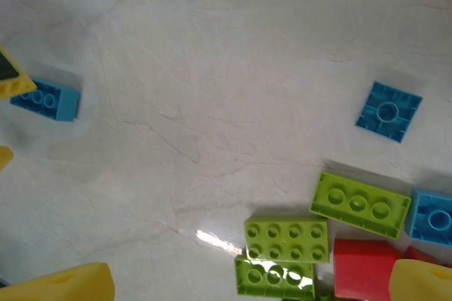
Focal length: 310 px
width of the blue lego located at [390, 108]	3.0 cm
